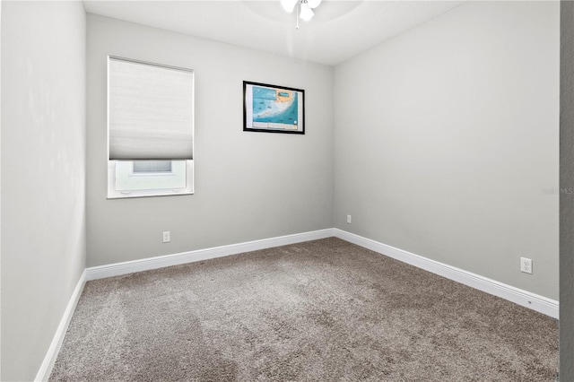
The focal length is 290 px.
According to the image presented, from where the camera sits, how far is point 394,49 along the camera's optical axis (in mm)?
3443

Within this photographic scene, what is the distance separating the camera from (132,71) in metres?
3.05

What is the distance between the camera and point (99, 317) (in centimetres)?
221

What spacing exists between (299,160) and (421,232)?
191cm

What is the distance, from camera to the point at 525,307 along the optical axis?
92.8 inches

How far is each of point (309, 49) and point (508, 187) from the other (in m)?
2.77

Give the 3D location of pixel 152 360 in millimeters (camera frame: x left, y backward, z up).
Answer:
(810, -1740, -1021)

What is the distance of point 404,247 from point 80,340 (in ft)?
10.5

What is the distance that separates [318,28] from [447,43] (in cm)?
133

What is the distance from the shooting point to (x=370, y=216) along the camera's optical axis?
12.8 ft

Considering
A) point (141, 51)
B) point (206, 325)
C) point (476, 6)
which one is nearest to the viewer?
point (206, 325)

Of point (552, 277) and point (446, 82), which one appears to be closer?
point (552, 277)

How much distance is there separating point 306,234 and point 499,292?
2.41m

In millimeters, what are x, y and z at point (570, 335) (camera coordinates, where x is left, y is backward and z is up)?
(-488, -496, -249)

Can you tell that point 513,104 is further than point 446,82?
No

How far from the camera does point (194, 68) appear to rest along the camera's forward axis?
3.39 m

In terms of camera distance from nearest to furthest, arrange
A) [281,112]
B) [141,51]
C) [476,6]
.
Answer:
[476,6] → [141,51] → [281,112]

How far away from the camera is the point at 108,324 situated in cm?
213

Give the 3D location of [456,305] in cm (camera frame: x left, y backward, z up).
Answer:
(-140, -239, -95)

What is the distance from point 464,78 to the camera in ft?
9.02

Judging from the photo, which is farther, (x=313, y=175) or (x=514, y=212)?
(x=313, y=175)

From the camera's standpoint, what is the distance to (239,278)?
2.99 metres

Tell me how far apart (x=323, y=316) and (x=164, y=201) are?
7.15ft
